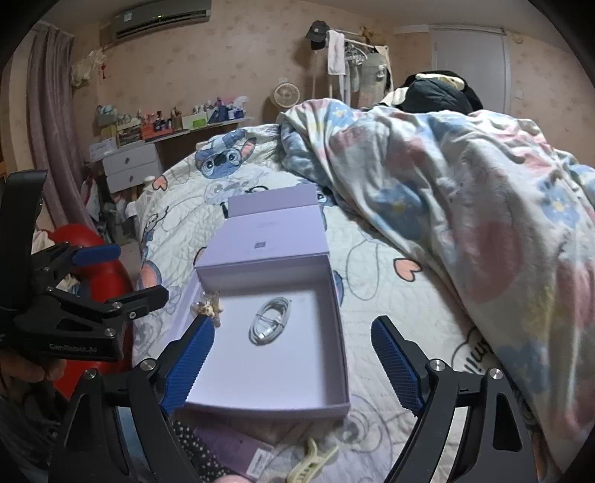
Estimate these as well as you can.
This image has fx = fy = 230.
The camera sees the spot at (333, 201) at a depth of 586 mm.
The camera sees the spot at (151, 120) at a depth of 1303 mm.
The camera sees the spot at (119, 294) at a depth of 656 mm.
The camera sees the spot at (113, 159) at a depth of 1048 mm.
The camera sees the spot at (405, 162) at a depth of 410 mm.
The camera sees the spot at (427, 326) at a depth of 280 mm.
